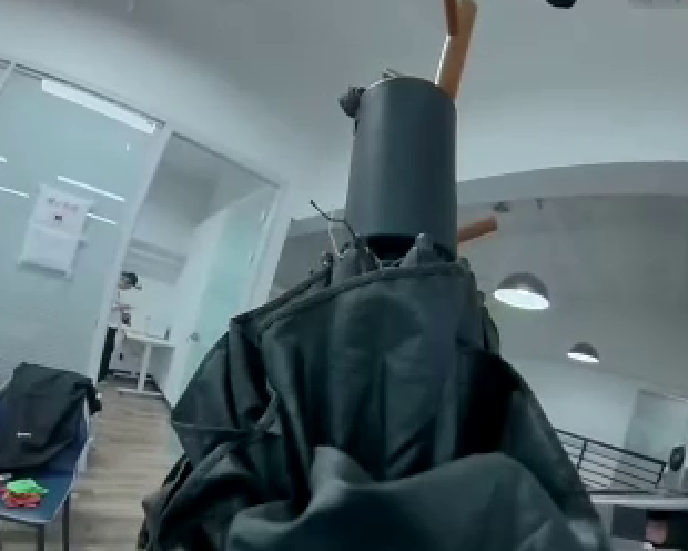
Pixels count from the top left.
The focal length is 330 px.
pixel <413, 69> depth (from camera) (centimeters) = 229
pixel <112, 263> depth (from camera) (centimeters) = 198
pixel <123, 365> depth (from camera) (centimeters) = 434
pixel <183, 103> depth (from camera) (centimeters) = 229
